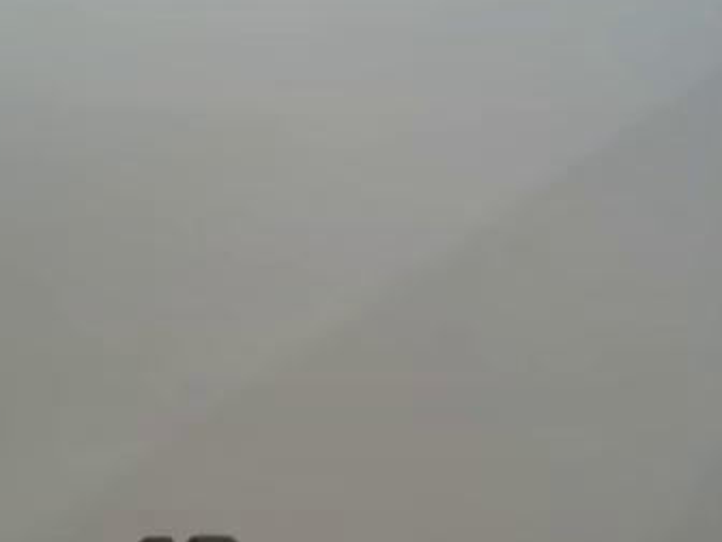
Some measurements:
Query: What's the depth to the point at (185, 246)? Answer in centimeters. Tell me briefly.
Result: Estimated at 34.8 centimeters.
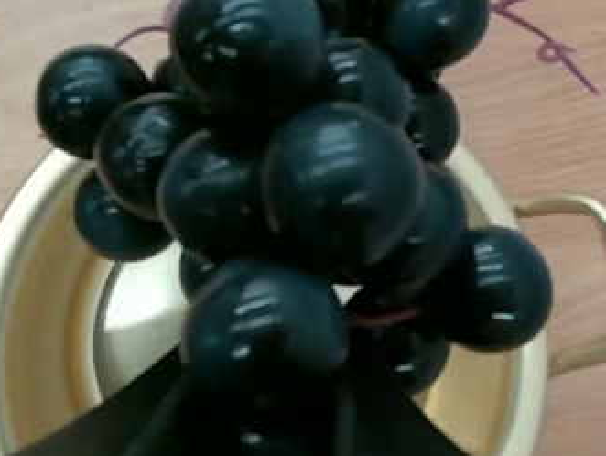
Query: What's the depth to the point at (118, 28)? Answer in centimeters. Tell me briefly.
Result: Estimated at 27.9 centimeters.
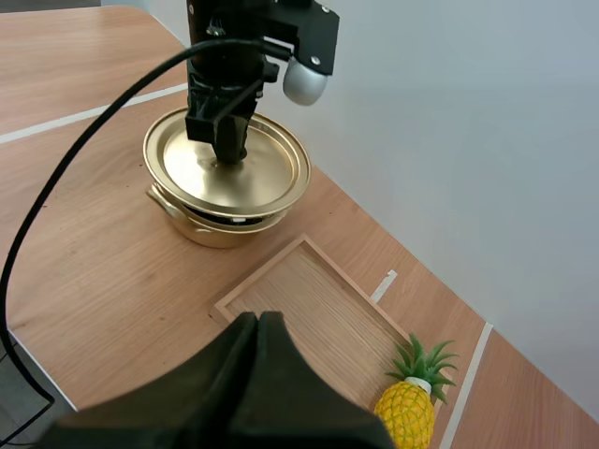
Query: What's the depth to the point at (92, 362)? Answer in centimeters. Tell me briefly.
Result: Estimated at 32.6 centimeters.
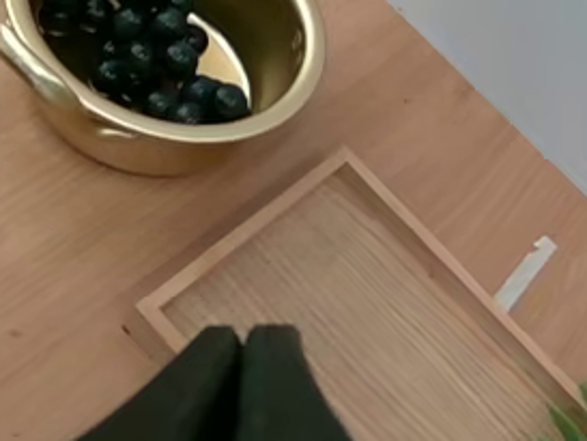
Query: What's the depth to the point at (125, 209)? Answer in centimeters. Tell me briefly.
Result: Estimated at 43.5 centimeters.
